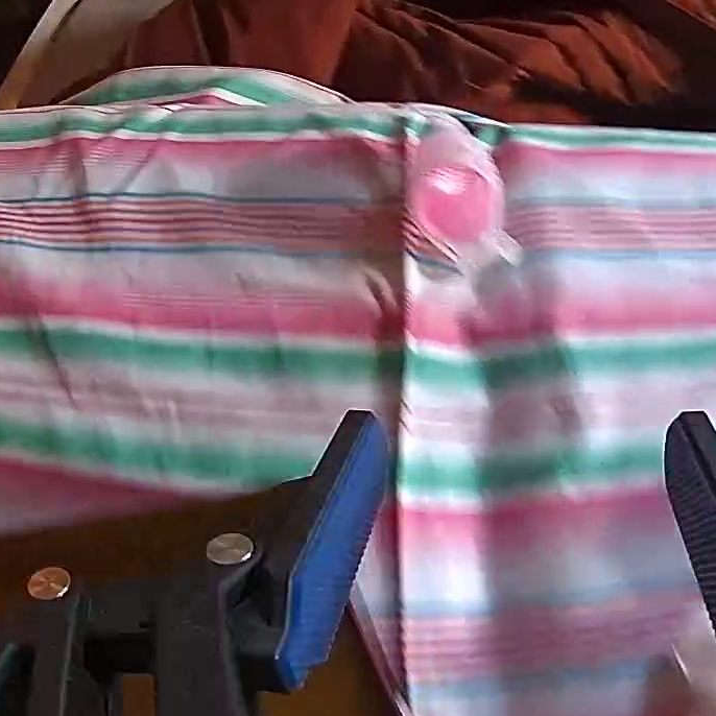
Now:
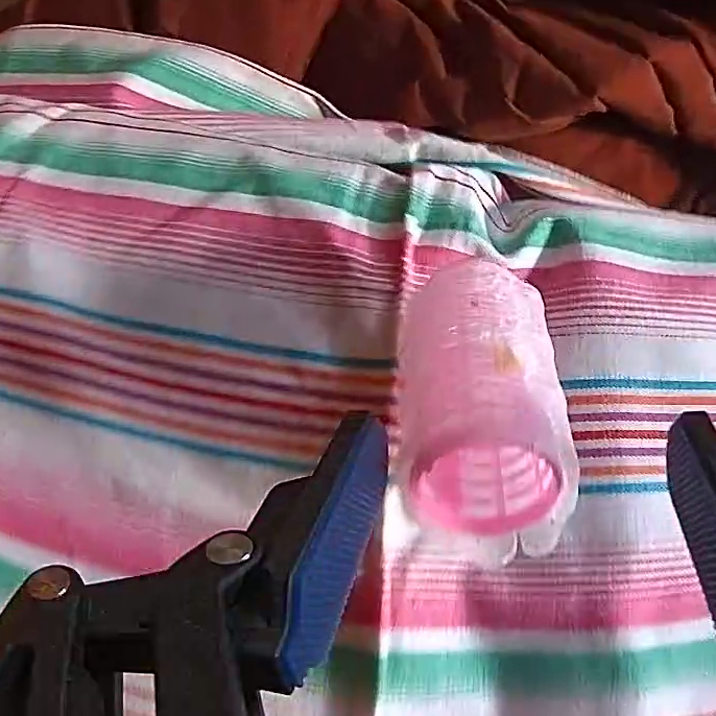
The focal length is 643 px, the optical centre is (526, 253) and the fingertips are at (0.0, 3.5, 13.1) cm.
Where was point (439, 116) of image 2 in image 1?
[422, 95]
